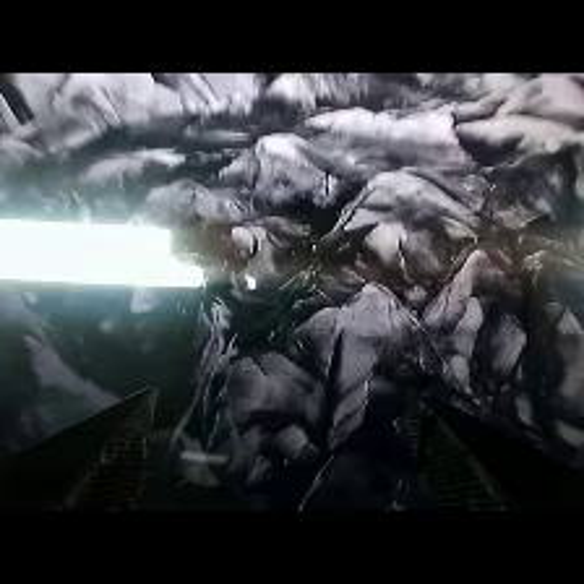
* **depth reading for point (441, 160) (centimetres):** 33.6
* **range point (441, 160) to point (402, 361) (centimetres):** 11.4
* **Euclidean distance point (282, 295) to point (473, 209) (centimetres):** 11.5
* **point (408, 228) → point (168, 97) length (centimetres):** 14.5
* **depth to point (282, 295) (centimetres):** 34.9
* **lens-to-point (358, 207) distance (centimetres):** 34.0
